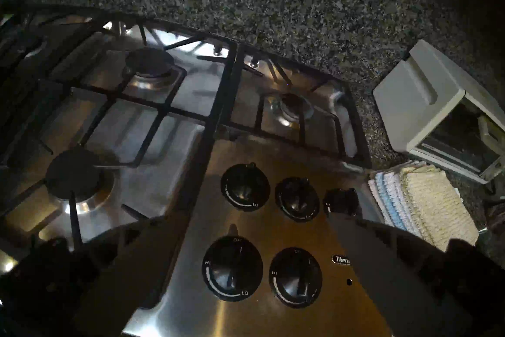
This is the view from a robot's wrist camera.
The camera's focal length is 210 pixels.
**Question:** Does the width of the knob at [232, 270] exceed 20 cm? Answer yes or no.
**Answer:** no

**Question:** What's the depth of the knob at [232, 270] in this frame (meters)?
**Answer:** The depth is 0.220 m.

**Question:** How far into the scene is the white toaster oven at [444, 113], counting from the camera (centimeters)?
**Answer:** About 33.6 cm.

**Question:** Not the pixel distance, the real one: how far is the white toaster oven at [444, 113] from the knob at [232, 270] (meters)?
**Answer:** 0.434 m or so.

